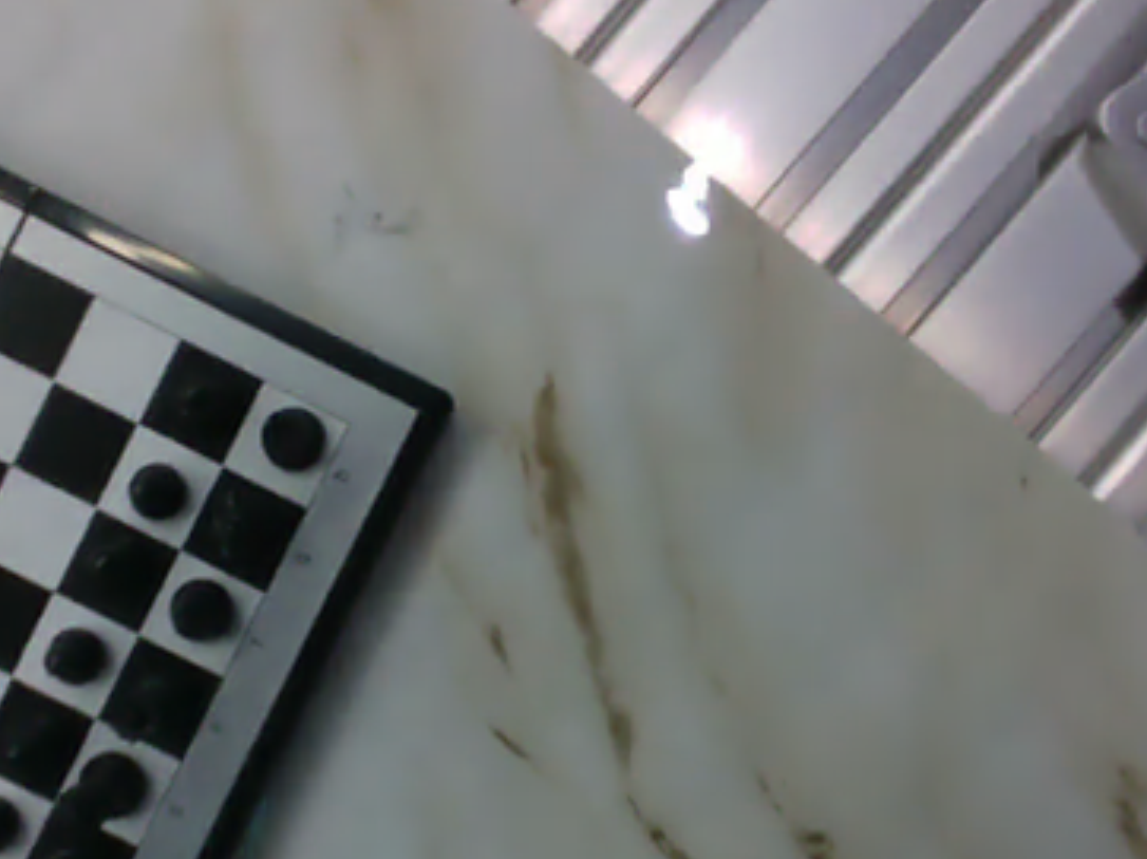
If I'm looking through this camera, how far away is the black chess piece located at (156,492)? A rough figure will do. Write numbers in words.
thirty-three centimetres

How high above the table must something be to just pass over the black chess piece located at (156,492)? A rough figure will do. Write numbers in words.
two centimetres

